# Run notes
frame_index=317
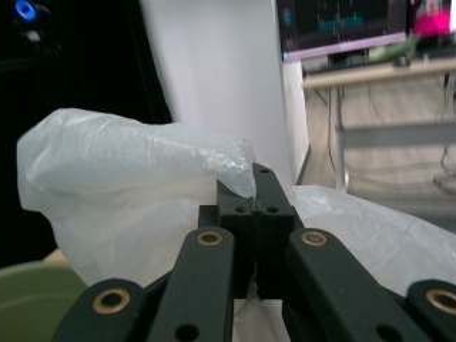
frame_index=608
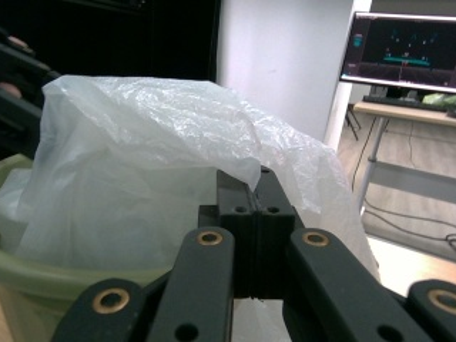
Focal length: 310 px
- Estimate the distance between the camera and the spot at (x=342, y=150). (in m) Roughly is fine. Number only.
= 3.2
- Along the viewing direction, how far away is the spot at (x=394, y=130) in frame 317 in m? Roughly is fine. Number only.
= 1.7
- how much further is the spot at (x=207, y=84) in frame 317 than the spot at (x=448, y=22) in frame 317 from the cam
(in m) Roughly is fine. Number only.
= 0.4
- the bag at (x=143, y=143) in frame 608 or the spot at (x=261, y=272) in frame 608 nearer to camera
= spot at (x=261, y=272) in frame 608
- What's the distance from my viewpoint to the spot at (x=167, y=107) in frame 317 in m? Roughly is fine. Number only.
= 1.9
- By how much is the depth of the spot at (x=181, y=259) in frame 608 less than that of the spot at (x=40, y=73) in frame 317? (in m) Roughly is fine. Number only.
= 1.2
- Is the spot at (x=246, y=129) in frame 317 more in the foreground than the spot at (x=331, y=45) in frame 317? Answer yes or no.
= no
